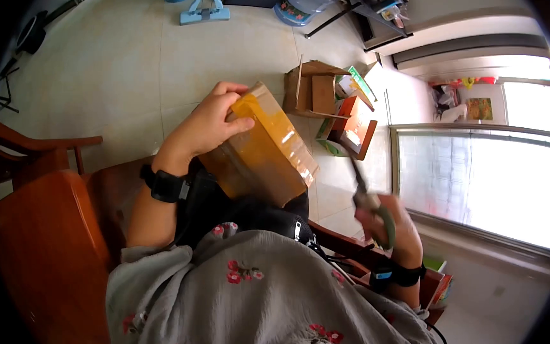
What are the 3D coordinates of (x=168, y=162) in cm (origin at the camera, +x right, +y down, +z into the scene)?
(-12.6, -1.1, 20.6)

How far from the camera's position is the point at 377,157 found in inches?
59.40

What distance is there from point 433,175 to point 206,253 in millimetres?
1579

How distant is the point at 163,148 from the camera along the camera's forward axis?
0.679ft

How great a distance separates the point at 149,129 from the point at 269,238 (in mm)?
752

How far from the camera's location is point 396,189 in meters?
1.504

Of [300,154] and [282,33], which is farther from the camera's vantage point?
[282,33]

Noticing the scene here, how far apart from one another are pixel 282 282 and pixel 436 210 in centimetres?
157.6

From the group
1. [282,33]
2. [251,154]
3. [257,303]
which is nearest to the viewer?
[257,303]

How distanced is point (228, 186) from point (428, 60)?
2.222 m

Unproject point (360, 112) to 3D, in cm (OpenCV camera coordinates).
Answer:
(47.7, -33.7, 98.5)

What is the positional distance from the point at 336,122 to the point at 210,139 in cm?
91.1

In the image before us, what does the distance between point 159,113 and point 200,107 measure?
0.709m

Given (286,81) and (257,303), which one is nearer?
(257,303)

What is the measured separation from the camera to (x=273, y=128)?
295 millimetres

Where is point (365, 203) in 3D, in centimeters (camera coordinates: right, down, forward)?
(12.3, 4.2, 24.4)

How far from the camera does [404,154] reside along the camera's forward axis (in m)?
1.363

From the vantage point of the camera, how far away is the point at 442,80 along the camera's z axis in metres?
1.581

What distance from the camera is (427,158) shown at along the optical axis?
3.853 feet

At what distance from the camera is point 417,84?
163.6 centimetres

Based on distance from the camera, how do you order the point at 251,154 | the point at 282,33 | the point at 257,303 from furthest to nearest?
the point at 282,33
the point at 251,154
the point at 257,303

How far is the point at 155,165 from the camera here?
204 mm
